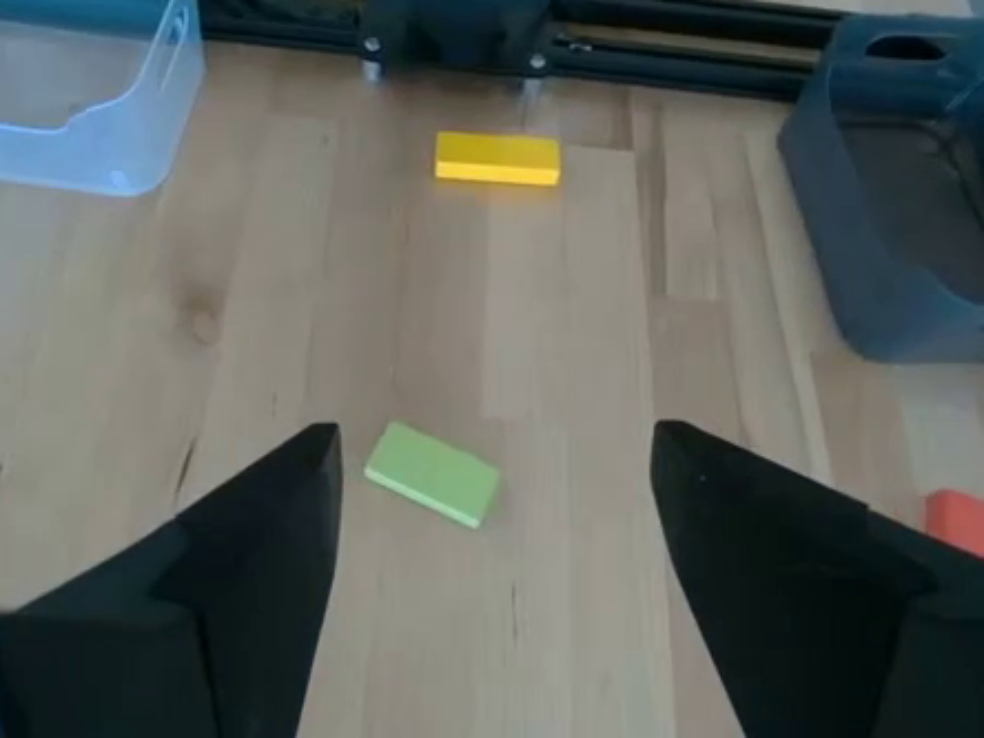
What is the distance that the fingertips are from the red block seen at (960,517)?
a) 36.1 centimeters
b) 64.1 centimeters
a

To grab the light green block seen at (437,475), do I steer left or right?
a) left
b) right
a

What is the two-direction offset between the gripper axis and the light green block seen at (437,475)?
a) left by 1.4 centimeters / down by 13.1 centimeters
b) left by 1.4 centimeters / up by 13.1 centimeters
a

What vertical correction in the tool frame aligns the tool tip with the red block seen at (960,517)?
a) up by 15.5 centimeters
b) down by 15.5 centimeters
b

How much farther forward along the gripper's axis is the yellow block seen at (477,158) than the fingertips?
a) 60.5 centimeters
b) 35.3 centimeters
b

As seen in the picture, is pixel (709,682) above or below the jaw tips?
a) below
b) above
a

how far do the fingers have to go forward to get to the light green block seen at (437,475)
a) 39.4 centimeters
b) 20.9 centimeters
b

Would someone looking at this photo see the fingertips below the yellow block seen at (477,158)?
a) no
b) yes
b

